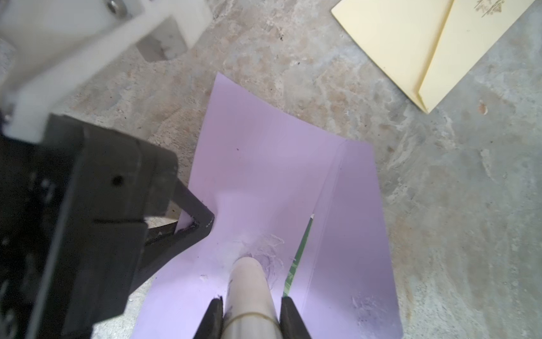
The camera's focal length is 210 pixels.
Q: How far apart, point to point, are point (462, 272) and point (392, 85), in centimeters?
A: 14.7 cm
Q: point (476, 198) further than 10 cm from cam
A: Yes
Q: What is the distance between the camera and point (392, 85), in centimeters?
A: 19.4 cm
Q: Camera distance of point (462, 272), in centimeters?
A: 17.8 cm
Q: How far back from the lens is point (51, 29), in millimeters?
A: 61 mm
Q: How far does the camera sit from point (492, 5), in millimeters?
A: 216 mm
